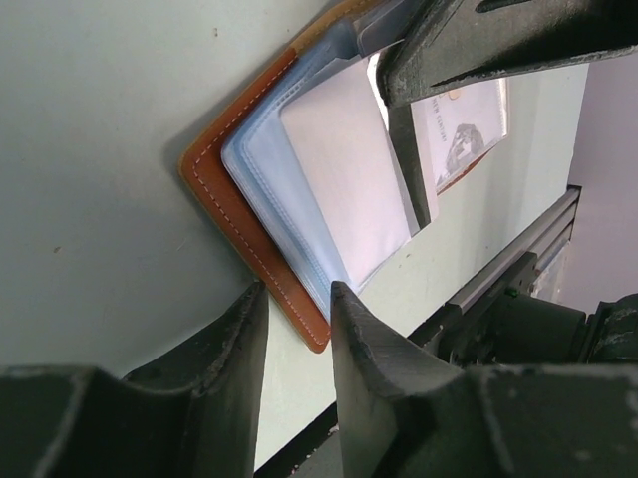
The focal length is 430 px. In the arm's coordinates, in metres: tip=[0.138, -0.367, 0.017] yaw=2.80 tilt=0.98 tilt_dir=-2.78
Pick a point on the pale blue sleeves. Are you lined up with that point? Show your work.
Pale blue sleeves: pixel (260, 174)
Spot straight below the gripper: (287, 287)
Error right in the picture ~ -0.014 m
Error up in the picture ~ 0.042 m
Picture right, in the arm's axes = (cos(yaw), sin(yaw)) = (cos(2.80), sin(2.80)) = (-0.942, 0.335)
Picture up, in the arm's axes = (-sin(yaw), cos(yaw)) = (-0.335, -0.942)
Move = error right * picture right + error up * picture up = -0.014 * (-0.942, 0.335) + 0.042 * (-0.335, -0.942) = (-0.001, -0.044) m
Goal = tip + move = (0.138, -0.367) + (-0.001, -0.044) = (0.137, -0.411) m
Length of the move = sqrt((-0.001)**2 + (-0.044)**2) = 0.044 m
Lined up (within 0.02 m)? 0.044 >= 0.02, so no
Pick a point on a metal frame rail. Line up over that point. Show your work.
Metal frame rail: pixel (514, 259)
Spot straight below the gripper: (287, 287)
Error right in the picture ~ 0.310 m
Error up in the picture ~ -0.078 m, after correcting for the viewing angle (in raw pixels, the point is above the landing spot)
Picture right, in the arm's axes = (cos(yaw), sin(yaw)) = (cos(2.80), sin(2.80)) = (-0.942, 0.335)
Picture up, in the arm's axes = (-sin(yaw), cos(yaw)) = (-0.335, -0.942)
Move = error right * picture right + error up * picture up = 0.310 * (-0.942, 0.335) + (-0.078) * (-0.335, -0.942) = (-0.266, 0.177) m
Goal = tip + move = (0.138, -0.367) + (-0.266, 0.177) = (-0.128, -0.190) m
Length of the move = sqrt((-0.266)**2 + 0.177**2) = 0.320 m
Lined up before the move (within 0.02 m)? 0.320 >= 0.02, so no
